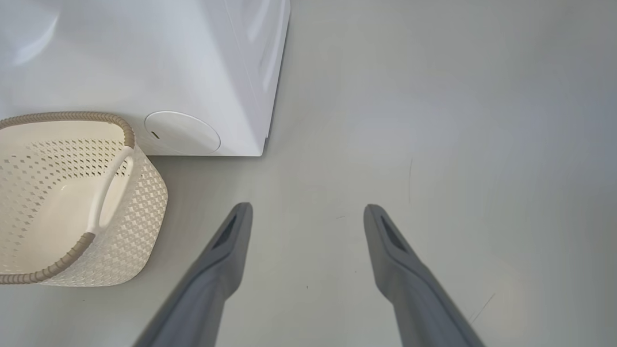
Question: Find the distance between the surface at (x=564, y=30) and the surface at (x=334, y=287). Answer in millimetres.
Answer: 677

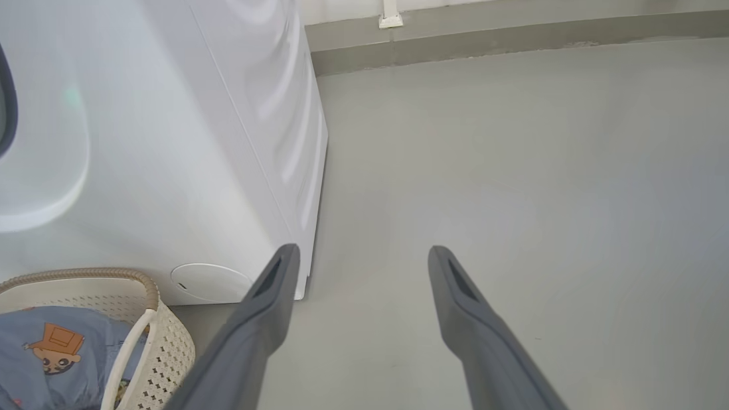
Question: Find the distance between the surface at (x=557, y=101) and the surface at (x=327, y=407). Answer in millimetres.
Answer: 744

